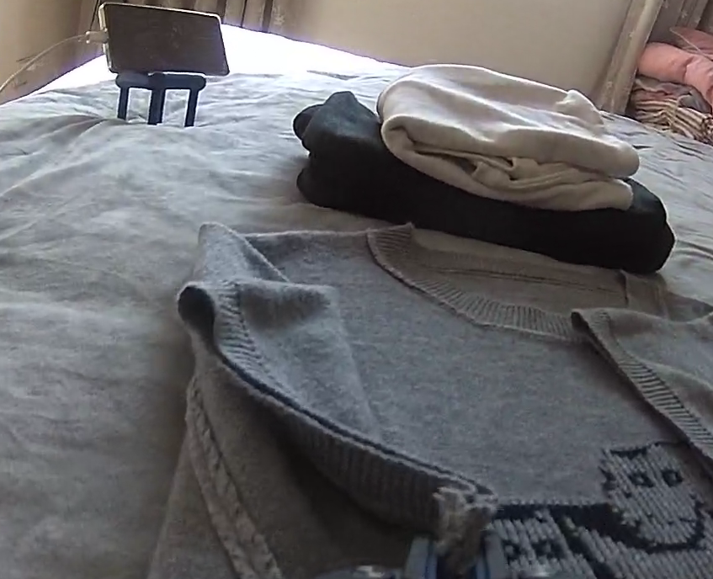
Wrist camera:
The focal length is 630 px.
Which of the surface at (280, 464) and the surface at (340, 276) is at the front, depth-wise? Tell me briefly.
Looks like the surface at (280, 464).
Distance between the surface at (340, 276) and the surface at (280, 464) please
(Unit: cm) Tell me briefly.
Around 15.1 cm.
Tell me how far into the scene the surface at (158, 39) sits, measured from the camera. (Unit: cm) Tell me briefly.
The depth is 58.5 cm.
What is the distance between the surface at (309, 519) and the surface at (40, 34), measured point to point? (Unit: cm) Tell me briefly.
221.4 cm
